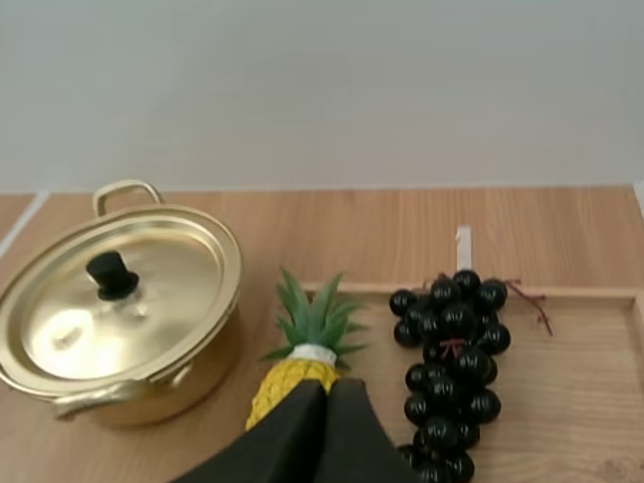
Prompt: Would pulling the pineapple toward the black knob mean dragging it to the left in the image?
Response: Yes

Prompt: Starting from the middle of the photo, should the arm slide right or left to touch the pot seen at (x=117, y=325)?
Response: Left

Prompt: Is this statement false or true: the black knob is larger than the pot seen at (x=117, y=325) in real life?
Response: False

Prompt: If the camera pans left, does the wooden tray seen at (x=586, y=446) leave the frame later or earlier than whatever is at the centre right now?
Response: Earlier

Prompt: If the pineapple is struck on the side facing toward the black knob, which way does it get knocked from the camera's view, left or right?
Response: Right

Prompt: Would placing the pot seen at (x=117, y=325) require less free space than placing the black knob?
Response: No

